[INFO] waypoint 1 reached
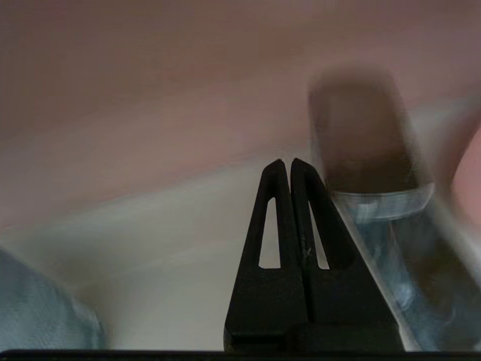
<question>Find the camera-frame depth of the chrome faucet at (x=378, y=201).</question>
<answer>11.3 centimetres</answer>
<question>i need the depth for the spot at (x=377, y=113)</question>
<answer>14.0 centimetres</answer>
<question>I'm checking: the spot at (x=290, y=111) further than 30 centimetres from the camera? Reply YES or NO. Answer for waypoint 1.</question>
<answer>NO</answer>
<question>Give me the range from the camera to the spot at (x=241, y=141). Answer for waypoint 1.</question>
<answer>22.8 centimetres</answer>
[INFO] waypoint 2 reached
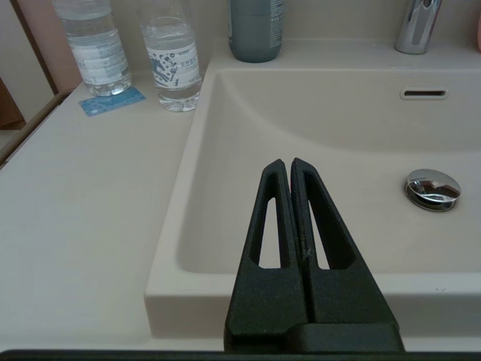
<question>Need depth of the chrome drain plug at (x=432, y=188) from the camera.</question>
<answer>39.7 centimetres</answer>
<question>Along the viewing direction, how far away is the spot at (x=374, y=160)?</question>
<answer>45.9 centimetres</answer>
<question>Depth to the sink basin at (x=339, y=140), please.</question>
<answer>46.5 centimetres</answer>
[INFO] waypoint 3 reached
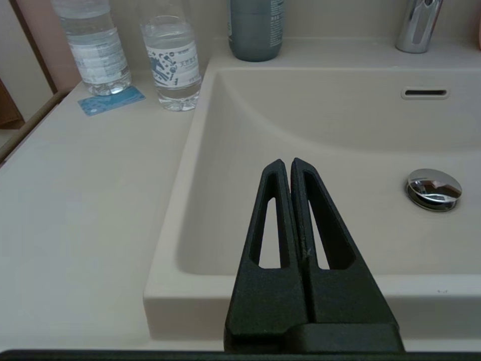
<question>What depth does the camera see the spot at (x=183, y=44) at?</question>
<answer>39.9 centimetres</answer>
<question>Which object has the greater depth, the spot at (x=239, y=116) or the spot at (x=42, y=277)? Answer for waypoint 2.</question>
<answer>The spot at (x=239, y=116)</answer>
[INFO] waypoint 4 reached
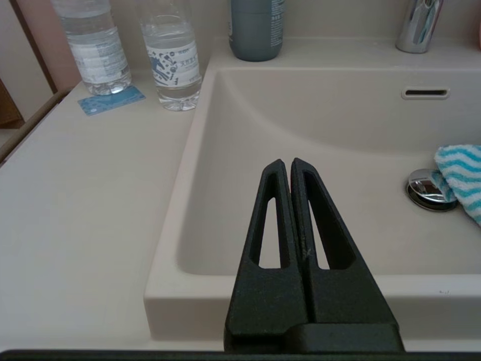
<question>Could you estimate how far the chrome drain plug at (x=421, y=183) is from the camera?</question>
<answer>40.2 centimetres</answer>
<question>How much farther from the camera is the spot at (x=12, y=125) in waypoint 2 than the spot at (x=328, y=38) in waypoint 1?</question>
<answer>43.9 centimetres</answer>
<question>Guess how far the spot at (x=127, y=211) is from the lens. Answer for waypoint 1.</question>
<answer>24.5 centimetres</answer>
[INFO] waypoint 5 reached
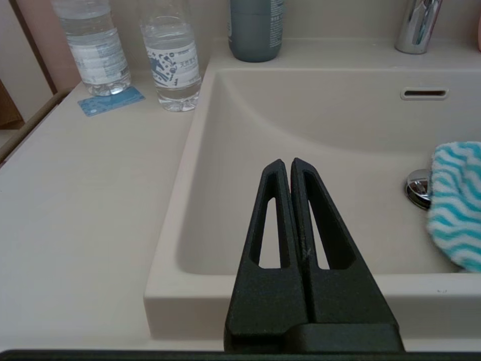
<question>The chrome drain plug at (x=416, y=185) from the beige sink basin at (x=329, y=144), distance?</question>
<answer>13.1 centimetres</answer>
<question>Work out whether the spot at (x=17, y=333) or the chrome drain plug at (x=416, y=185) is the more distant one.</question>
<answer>The chrome drain plug at (x=416, y=185)</answer>
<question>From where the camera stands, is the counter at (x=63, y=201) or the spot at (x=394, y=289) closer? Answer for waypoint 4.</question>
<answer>The spot at (x=394, y=289)</answer>
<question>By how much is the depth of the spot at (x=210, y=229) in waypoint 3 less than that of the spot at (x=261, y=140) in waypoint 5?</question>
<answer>17.0 centimetres</answer>
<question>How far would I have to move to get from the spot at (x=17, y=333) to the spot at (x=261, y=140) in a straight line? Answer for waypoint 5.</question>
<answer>32.7 centimetres</answer>
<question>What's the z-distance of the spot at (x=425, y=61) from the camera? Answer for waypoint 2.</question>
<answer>43.3 centimetres</answer>
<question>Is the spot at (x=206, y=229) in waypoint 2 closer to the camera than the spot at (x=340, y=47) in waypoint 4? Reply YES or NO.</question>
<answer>YES</answer>
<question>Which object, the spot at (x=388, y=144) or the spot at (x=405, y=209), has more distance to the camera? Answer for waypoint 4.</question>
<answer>The spot at (x=388, y=144)</answer>
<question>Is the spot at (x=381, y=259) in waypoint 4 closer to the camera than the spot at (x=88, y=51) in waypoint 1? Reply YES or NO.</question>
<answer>NO</answer>
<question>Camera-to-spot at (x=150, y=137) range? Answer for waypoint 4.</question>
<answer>40.6 centimetres</answer>
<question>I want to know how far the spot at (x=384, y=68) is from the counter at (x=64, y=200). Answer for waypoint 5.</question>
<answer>41.5 centimetres</answer>
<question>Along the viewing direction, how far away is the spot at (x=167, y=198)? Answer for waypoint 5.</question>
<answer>33.0 centimetres</answer>
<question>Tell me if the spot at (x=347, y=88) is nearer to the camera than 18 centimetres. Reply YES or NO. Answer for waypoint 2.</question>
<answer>NO</answer>
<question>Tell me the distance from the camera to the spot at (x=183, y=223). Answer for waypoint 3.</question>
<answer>22.5 centimetres</answer>
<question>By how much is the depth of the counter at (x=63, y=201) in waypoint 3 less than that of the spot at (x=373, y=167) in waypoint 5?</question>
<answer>11.4 centimetres</answer>
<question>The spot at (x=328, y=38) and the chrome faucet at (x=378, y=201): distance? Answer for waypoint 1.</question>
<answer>12.2 centimetres</answer>
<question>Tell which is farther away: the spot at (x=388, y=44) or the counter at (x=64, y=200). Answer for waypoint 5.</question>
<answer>The spot at (x=388, y=44)</answer>
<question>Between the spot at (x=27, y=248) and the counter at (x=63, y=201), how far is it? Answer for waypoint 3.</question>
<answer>5.7 centimetres</answer>
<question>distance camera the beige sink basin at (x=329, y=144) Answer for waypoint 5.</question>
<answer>46.7 centimetres</answer>
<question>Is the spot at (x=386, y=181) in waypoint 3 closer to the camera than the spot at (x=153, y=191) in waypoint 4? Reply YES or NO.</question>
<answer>NO</answer>
